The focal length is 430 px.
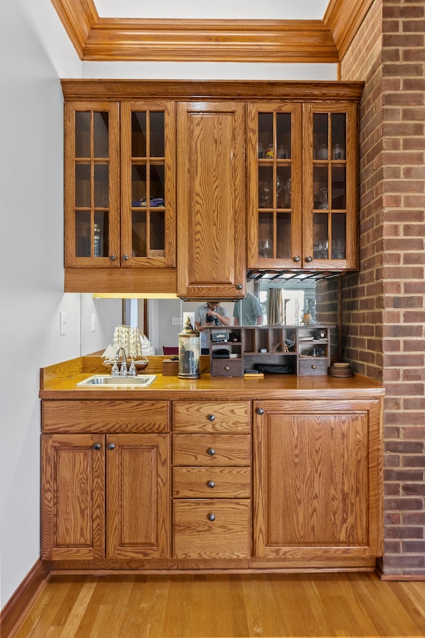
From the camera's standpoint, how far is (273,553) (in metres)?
2.01

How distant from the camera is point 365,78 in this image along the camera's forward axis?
2248 mm

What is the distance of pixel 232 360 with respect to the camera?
2.41 m

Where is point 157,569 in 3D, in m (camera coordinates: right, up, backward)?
(-0.26, -1.18, -2.03)

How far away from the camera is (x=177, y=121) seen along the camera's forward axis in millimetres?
2307

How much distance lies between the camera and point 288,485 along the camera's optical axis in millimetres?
2031

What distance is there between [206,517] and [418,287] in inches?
57.8

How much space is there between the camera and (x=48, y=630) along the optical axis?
5.50ft

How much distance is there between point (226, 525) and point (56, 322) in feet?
4.23

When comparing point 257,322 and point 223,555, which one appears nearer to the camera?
point 223,555

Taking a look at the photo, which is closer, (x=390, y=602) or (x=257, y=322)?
(x=390, y=602)

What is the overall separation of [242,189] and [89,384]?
1.29 metres

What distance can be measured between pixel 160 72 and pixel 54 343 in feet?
5.82

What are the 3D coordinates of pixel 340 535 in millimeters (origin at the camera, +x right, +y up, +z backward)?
(599, -1012, -2021)

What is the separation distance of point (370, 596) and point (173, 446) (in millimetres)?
1082

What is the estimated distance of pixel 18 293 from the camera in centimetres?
177

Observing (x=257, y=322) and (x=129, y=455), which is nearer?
(x=129, y=455)

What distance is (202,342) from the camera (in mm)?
2523

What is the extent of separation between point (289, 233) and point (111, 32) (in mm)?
1622

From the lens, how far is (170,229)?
7.57ft

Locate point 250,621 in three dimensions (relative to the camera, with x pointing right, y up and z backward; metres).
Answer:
(0.15, -1.21, -1.73)
